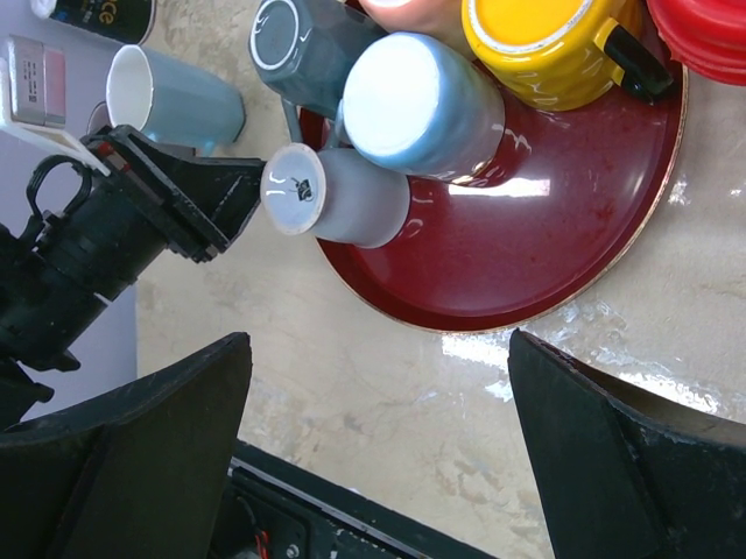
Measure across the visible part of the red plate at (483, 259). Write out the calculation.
Real size ≈ 25.0 cm
Edge pixels: (389, 316), (685, 74)
Size in pixels = √((685 - 389)² + (316 - 74)²) = 382 px
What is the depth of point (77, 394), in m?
0.635
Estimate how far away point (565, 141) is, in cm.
31.2
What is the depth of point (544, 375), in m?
0.114
